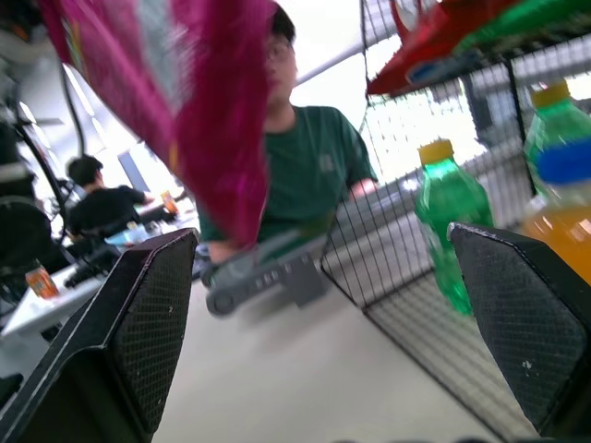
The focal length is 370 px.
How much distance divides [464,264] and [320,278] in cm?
38.7

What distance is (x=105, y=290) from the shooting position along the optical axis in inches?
2.62

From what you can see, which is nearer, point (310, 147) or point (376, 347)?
point (376, 347)

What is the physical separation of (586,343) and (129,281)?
0.078 m

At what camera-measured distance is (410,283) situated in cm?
41.9

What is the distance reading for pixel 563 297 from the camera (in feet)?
0.200

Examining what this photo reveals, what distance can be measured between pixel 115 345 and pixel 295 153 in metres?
0.854

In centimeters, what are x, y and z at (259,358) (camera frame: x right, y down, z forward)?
(-3.6, 15.7, 41.0)

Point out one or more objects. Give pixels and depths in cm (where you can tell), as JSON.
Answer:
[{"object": "green bottle", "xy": [448, 216]}, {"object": "green shirt", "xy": [308, 165], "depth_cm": 89.8}]

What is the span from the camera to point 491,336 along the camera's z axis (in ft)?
0.275

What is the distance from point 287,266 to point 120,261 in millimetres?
392

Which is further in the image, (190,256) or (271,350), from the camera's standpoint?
(271,350)

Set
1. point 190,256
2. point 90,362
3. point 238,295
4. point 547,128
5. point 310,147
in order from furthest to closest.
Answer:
1. point 310,147
2. point 238,295
3. point 547,128
4. point 190,256
5. point 90,362

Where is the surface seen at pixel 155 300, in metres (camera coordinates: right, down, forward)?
(-0.026, 0.016, 0.070)

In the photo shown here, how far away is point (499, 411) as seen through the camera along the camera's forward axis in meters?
0.238

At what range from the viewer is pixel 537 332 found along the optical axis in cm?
6.7

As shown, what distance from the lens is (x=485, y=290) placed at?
0.085 metres

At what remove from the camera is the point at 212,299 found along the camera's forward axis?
0.432 meters
